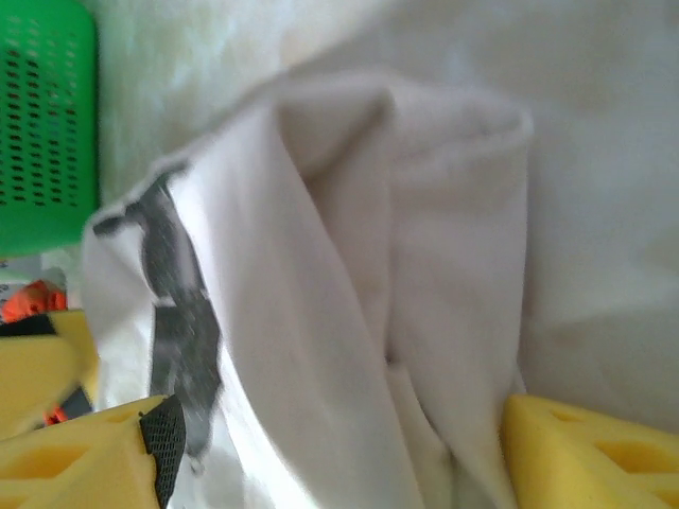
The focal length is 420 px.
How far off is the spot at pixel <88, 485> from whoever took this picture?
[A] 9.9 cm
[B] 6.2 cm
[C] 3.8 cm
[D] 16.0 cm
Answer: B
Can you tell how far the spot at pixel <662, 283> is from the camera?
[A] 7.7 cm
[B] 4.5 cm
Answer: A
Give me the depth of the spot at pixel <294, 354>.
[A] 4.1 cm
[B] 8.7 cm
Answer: B
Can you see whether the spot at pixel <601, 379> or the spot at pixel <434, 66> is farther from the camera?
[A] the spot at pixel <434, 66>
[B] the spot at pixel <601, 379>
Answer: A
